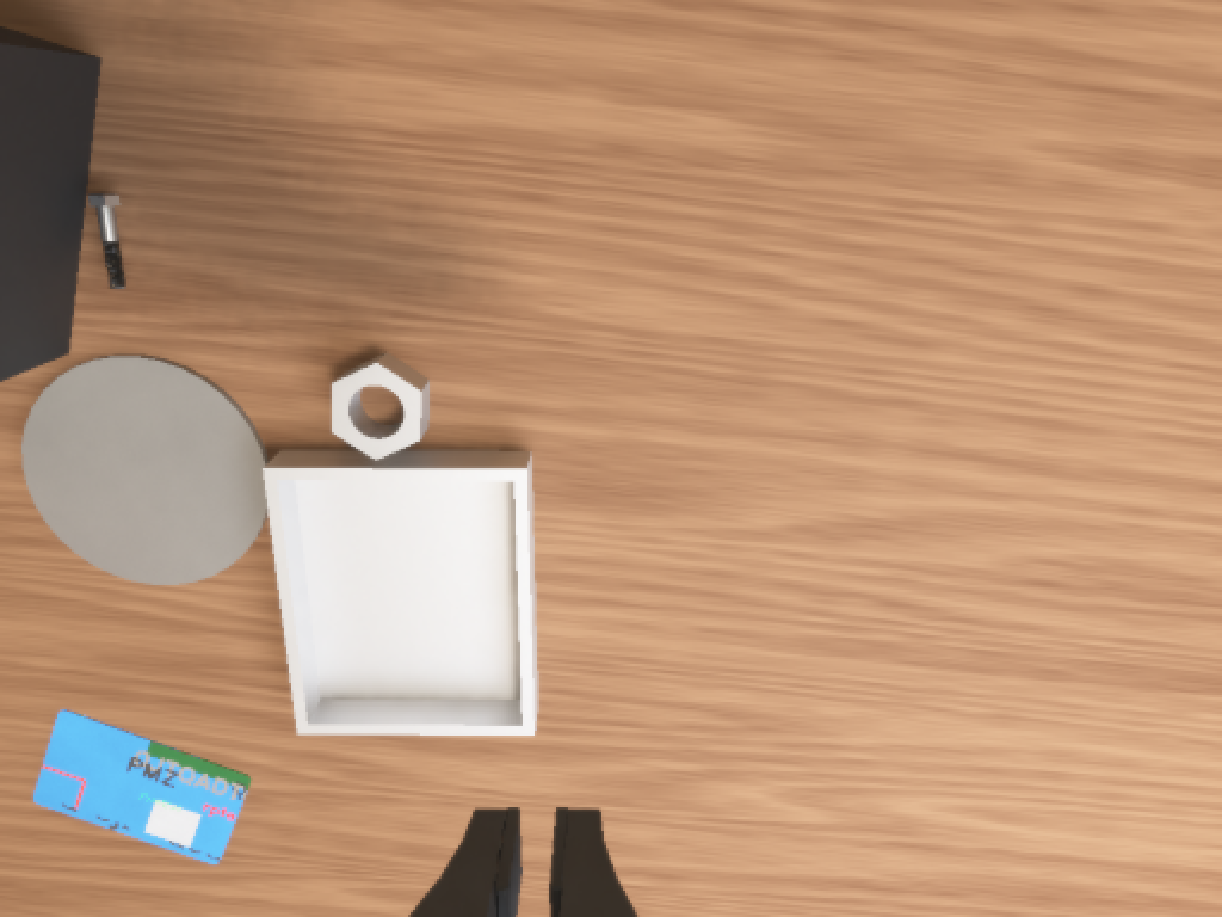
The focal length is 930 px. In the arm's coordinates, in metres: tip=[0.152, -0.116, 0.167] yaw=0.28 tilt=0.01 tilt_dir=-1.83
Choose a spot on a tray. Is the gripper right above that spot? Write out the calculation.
Tray: pixel (406, 591)
Spot straight below the gripper: (588, 387)
Error right in the image ≈ -0.073 m
Error up in the image ≈ -0.085 m
Image right, in the arm's axes = (cos(yaw), sin(yaw)) = (cos(0.28), sin(0.28)) = (0.961, 0.276)
Image up, in the arm's axes = (-sin(yaw), cos(yaw)) = (-0.276, 0.961)
Move = error right × image right + error up × image up = -0.073 × (0.961, 0.276) + (-0.085) × (-0.276, 0.961) = (-0.047, -0.102) m
New position = tip + move = (0.152, -0.116) + (-0.047, -0.102) = (0.105, -0.218) m
Distance to move = √((-0.047)² + (-0.102)²) = 0.112 m
Lined up (within 0.02 m)? 0.112 ≥ 0.02, so no
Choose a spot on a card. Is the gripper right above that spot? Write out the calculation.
Card: pixel (139, 786)
Spot straight below the gripper: (588, 387)
Error right in the image ≈ -0.200 m
Error up in the image ≈ -0.184 m
Image right, in the arm's axes = (cos(yaw), sin(yaw)) = (cos(0.28), sin(0.28)) = (0.961, 0.276)
Image up, in the arm's axes = (-sin(yaw), cos(yaw)) = (-0.276, 0.961)
Move = error right × image right + error up × image up = -0.200 × (0.961, 0.276) + (-0.184) × (-0.276, 0.961) = (-0.141, -0.232) m
New position = tip + move = (0.152, -0.116) + (-0.141, -0.232) = (0.011, -0.348) m
Distance to move = √((-0.141)² + (-0.232)²) = 0.271 m
Lined up (within 0.02 m)? 0.271 ≥ 0.02, so no
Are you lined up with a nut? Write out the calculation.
Nut: pixel (368, 428)
Spot straight below the gripper: (588, 387)
Error right in the image ≈ -0.081 m
Error up in the image ≈ -0.014 m
Image right, in the arm's axes = (cos(yaw), sin(yaw)) = (cos(0.28), sin(0.28)) = (0.961, 0.276)
Image up, in the arm's axes = (-sin(yaw), cos(yaw)) = (-0.276, 0.961)
Move = error right × image right + error up × image up = -0.081 × (0.961, 0.276) + (-0.014) × (-0.276, 0.961) = (-0.074, -0.036) m
New position = tip + move = (0.152, -0.116) + (-0.074, -0.036) = (0.078, -0.152) m
Distance to move = √((-0.074)² + (-0.036)²) = 0.082 m
Lined up (within 0.02 m)? 0.082 ≥ 0.02, so no
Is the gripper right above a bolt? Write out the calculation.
Bolt: pixel (110, 237)
Spot straight below the gripper: (588, 387)
Error right in the image ≈ -0.166 m
Error up in the image ≈ 0.055 m
Image right, in the arm's axes = (cos(yaw), sin(yaw)) = (cos(0.28), sin(0.28)) = (0.961, 0.276)
Image up, in the arm's axes = (-sin(yaw), cos(yaw)) = (-0.276, 0.961)
Move = error right × image right + error up × image up = -0.166 × (0.961, 0.276) + 0.055 × (-0.276, 0.961) = (-0.175, 0.007) m
New position = tip + move = (0.152, -0.116) + (-0.175, 0.007) = (-0.023, -0.109) m
Distance to move = √((-0.175)² + 0.007²) = 0.175 m
Lined up (within 0.02 m)? 0.175 ≥ 0.02, so no
